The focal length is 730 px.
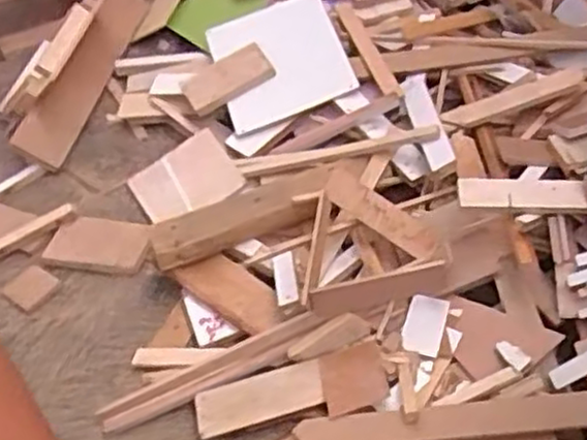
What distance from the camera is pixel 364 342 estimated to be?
98.8 centimetres

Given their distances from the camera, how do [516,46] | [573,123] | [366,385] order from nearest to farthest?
[366,385], [573,123], [516,46]

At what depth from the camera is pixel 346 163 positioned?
1.172 metres

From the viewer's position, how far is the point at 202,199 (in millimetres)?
1226

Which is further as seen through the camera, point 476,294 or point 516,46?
point 516,46

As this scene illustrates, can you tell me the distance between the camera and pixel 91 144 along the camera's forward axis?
1.375 meters

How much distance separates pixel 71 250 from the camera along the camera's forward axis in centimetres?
120.9

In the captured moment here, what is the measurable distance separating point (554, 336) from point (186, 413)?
494mm

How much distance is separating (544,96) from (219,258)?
1.898 feet

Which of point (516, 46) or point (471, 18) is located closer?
point (516, 46)

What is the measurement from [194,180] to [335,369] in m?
0.434

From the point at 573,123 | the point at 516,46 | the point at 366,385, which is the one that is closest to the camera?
the point at 366,385

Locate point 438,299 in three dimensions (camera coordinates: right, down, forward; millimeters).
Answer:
(202, 110, 997)

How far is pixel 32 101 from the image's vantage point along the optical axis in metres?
1.356

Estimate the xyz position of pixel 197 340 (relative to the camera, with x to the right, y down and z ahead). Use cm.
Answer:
(-12.5, 16.6, 106.9)

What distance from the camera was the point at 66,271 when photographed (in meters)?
1.196

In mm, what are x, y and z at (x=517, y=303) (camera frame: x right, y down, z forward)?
(308, 116, 972)

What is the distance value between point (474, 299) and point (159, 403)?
44.3 cm

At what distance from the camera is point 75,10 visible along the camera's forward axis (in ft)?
4.787

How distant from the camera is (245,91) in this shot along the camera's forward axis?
130.4 centimetres

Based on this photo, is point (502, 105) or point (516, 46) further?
point (516, 46)

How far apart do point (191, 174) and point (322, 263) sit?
1.040ft

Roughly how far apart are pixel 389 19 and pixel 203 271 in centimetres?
63.5
